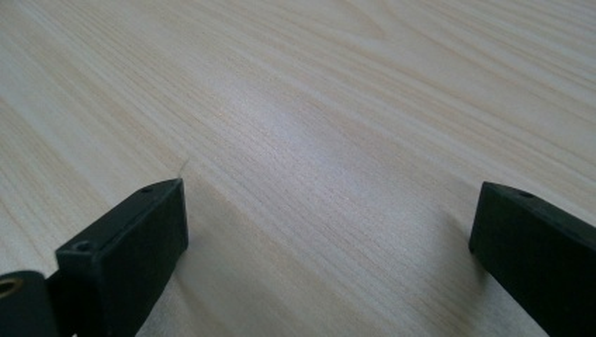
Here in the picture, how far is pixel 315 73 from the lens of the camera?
13.2cm

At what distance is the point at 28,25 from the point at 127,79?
6.8 centimetres

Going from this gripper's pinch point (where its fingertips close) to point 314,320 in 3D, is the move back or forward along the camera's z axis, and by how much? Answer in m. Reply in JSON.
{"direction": "back", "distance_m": 0.024}

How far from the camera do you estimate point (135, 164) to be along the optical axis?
0.112 metres

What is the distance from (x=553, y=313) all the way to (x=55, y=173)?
0.152m

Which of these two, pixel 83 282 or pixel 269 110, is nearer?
pixel 83 282

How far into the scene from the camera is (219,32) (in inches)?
5.69

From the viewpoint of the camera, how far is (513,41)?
0.142 m

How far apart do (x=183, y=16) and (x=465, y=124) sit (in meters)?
0.139

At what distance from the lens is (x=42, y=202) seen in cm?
10.5

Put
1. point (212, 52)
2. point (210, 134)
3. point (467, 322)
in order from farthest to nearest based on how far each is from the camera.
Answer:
point (212, 52) → point (210, 134) → point (467, 322)

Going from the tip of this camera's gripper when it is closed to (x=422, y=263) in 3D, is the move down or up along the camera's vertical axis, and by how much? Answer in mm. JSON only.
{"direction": "down", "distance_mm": 23}

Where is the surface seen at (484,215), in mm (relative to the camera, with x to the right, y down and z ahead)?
(49, 12, 80)

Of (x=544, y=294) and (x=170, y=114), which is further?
(x=170, y=114)

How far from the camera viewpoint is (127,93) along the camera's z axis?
0.418ft

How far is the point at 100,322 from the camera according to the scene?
5.1 centimetres

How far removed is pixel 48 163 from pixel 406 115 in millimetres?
138

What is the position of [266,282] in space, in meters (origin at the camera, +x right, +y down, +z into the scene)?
(-0.009, 0.035, 0.093)

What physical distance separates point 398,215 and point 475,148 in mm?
43

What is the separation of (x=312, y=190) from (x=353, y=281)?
0.033 meters

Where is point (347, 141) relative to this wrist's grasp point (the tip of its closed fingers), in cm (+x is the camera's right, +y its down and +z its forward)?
(1.0, -1.7, 0.4)

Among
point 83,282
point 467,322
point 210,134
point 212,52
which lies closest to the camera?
point 83,282

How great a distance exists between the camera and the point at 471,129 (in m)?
0.119

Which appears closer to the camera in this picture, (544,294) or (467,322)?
(544,294)

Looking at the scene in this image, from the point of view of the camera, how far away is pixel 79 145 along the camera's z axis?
116mm

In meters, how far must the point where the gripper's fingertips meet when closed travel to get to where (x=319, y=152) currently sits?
0.013

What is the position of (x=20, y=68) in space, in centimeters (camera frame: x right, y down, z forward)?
(-12.3, -4.5, 13.5)
